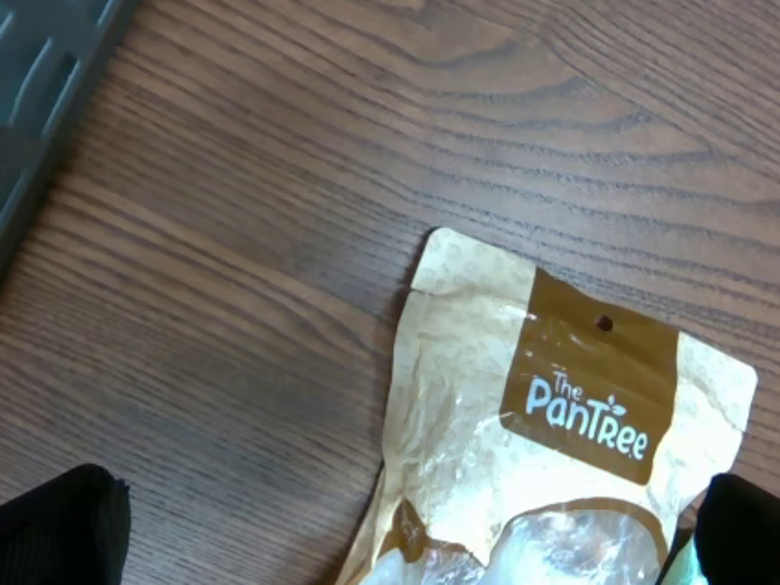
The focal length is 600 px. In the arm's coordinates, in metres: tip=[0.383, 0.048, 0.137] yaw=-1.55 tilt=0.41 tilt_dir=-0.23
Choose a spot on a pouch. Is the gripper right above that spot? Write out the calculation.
Pouch: at (587, 416)
Where the gripper would land: (362, 354)
Gap right in the image ≈ 0.080 m
Gap up in the image ≈ -0.018 m
Image right, in the arm's axes = (cos(yaw), sin(yaw)) = (cos(-1.55), sin(-1.55)) = (0.021, -1.000)
Image up, in the arm's axes = (-sin(yaw), cos(yaw)) = (1.000, 0.021)
Move = gap right × image right + gap up × image up = 0.080 × (0.021, -1.000) + (-0.018) × (1.000, 0.021) = (-0.016, -0.080) m
Goal = tip + move = (0.383, 0.048) + (-0.016, -0.080) = (0.367, -0.032) m
Length of the move = √((-0.016)² + (-0.080)²) = 0.082 m
Lined up (within 0.02 m)? 0.082 ≥ 0.02, so no
